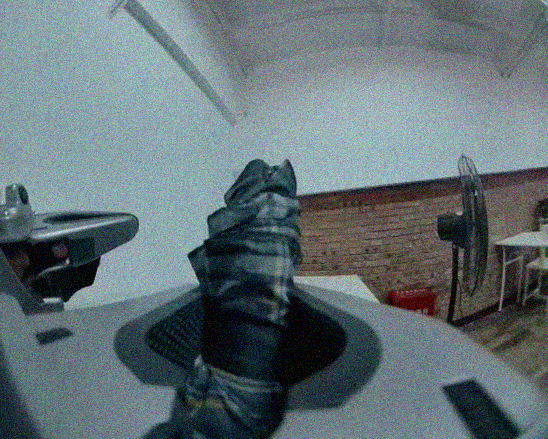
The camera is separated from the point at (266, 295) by 8.9 cm.
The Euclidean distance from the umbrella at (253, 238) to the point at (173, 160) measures 84.2 cm.
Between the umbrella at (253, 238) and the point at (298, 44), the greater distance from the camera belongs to the point at (298, 44).
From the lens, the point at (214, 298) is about 8.9 cm away.
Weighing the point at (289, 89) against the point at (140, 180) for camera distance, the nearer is the point at (140, 180).
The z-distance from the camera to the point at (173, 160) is 71.2 cm.
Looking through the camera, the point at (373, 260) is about 142.6 cm away.
